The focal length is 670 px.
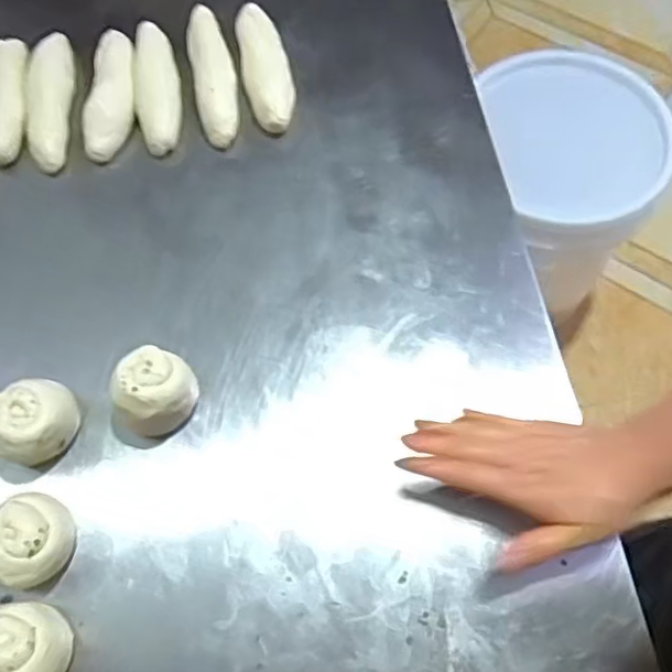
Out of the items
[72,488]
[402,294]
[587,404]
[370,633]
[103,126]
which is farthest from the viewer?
[587,404]

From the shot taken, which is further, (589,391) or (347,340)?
(589,391)

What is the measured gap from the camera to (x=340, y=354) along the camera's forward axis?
1.799 ft

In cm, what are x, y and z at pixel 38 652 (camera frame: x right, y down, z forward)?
(-18.9, 20.1, 42.4)

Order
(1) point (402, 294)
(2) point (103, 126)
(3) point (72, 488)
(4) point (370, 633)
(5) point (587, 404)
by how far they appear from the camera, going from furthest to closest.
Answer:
1. (5) point (587, 404)
2. (2) point (103, 126)
3. (1) point (402, 294)
4. (3) point (72, 488)
5. (4) point (370, 633)

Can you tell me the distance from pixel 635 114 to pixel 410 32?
586 millimetres

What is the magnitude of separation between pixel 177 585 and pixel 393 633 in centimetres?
15.5

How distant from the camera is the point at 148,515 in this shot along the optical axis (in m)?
0.496

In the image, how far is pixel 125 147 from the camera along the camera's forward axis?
63.0 cm

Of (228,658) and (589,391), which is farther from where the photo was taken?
(589,391)

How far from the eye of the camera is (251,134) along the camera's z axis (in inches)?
25.55

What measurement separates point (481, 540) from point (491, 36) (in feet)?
4.988

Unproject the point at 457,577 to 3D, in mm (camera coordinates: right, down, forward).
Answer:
(85, 169, 466)

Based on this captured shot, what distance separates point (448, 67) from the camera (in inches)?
25.88

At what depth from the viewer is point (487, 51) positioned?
65.57 inches

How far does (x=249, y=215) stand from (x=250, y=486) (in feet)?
0.795

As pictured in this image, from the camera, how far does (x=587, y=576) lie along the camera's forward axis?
0.465 metres

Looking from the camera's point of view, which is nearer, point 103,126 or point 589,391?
point 103,126

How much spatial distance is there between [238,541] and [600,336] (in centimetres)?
106.0

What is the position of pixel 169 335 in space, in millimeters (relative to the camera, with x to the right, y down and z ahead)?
(-139, 0, 555)

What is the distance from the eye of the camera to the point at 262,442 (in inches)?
20.63

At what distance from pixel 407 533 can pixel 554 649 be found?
0.397 feet

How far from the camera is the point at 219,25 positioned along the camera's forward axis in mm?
684
